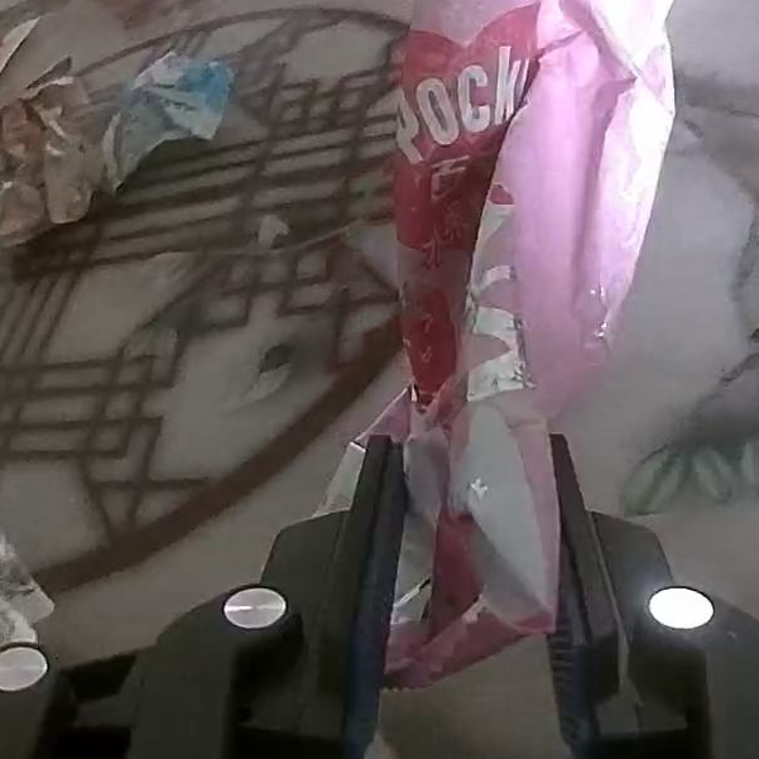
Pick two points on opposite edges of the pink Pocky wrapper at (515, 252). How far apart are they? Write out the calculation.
Physical size ≈ 4.2 cm
Opposite edges: (397, 237), (634, 268)
Size in pixels = √((634 - 397)² + (268 - 237)²) = 239 px
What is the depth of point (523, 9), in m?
0.12
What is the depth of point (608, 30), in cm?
12.8
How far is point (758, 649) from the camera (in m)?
0.07
